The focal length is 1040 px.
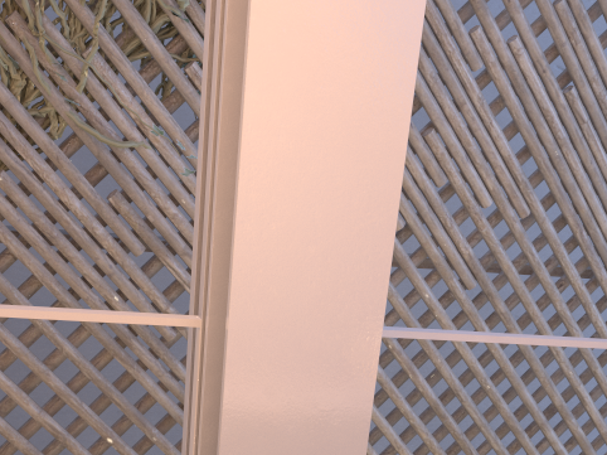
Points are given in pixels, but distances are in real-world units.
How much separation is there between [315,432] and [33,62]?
1583mm

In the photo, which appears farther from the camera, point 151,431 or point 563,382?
point 563,382

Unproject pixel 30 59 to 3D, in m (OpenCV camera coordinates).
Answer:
(-0.55, -0.31, 2.41)

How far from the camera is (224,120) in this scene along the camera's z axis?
3.32 ft

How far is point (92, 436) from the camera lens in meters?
4.00

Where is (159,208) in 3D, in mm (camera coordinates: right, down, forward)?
(-336, -31, 2619)

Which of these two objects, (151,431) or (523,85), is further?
(523,85)

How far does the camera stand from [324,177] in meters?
0.96

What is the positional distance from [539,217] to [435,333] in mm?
1928

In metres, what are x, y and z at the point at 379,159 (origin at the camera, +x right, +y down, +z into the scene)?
(0.07, -0.06, 0.98)

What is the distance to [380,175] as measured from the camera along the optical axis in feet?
3.21

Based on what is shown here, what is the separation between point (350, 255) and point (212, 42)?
234 mm

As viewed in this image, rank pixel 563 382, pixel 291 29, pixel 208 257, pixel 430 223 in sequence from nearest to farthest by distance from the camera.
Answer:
pixel 291 29
pixel 208 257
pixel 430 223
pixel 563 382

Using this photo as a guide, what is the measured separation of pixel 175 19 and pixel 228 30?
155cm

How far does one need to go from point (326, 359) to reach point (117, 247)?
5.25 ft

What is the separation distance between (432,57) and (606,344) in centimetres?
167

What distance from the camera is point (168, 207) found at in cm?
256

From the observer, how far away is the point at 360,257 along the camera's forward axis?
0.98 meters

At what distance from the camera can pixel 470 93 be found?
2.83 metres

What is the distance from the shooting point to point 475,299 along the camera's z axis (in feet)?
9.92

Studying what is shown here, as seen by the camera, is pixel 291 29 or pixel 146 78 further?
pixel 146 78

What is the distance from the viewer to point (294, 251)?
0.96 meters

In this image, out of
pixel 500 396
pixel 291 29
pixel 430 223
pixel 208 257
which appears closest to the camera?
pixel 291 29
